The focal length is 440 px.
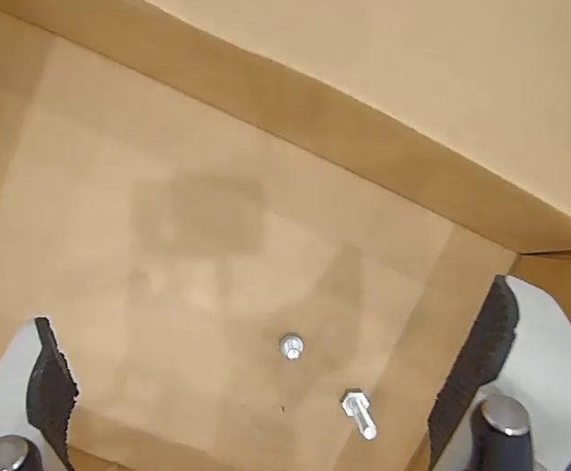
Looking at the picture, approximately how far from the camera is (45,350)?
0.319 ft

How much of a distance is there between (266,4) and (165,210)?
10.9 centimetres

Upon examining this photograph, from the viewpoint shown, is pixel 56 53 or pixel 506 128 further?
pixel 56 53

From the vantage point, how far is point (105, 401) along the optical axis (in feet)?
0.754

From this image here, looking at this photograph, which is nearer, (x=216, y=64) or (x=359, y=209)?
(x=216, y=64)

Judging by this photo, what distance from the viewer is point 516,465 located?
69mm

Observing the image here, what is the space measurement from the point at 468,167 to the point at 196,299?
0.147 meters

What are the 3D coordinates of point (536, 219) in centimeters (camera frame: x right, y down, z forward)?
(10.8, -0.7, 19.0)

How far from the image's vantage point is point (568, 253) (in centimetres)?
20.5

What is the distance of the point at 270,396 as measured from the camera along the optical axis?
23.4 cm

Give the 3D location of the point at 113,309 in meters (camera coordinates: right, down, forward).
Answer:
(-0.096, 0.041, 0.230)

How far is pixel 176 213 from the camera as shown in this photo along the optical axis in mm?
231

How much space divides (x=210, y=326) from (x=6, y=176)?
130 millimetres

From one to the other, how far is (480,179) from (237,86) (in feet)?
0.362

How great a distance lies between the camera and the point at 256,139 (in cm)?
23.2

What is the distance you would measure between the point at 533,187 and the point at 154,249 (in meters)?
0.180

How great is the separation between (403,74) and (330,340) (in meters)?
0.135

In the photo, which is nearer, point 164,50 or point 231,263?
point 164,50

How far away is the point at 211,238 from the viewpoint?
0.760 ft

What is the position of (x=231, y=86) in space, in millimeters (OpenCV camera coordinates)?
(-26, -64, 201)

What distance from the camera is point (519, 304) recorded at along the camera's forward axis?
0.097 m
